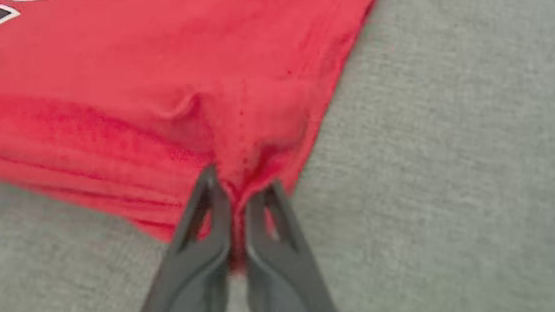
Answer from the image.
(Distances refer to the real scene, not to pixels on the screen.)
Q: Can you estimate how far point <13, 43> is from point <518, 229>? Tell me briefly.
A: It's about 20.5 cm.
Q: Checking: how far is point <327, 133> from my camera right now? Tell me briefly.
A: 18.1 cm from the camera.
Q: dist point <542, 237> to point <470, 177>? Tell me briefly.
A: That's roughly 2.8 cm.
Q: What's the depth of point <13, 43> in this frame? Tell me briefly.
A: The camera is 19.8 cm from point <13, 43>.
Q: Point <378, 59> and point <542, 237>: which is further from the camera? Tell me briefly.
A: It would be point <378, 59>.
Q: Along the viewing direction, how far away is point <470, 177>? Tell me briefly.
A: About 17.3 cm from the camera.
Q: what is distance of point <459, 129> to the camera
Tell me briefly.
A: Roughly 18.4 cm from the viewpoint.
